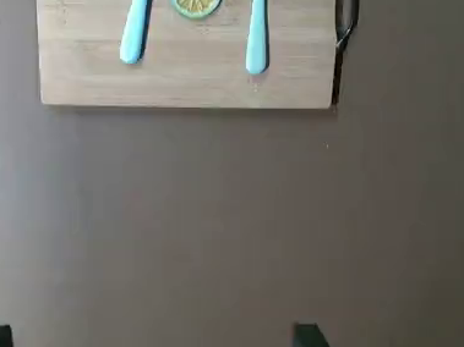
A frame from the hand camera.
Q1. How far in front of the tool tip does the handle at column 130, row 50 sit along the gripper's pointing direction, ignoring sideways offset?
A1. Approximately 39.3 cm

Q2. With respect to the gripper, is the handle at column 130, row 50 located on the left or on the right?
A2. Left

